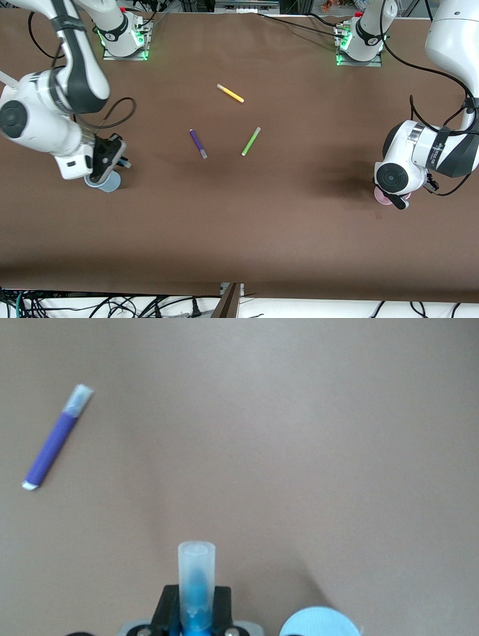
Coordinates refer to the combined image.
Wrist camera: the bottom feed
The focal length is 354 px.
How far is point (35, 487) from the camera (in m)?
0.40
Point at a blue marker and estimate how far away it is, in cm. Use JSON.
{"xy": [196, 626], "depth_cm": 14.7}
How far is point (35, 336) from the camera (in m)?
0.41
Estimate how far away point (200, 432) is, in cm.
37.0
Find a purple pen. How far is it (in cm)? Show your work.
Position in the image: (57, 449)
Edge pixels: (27, 489), (86, 385)
Size in pixels = sqrt((86 - 27)^2 + (489 - 385)^2) = 120 px
Real size: about 13.5 cm
Distance = focal length * real size / size in pixels = 354 * 13.5 / 120 = 39.8 cm
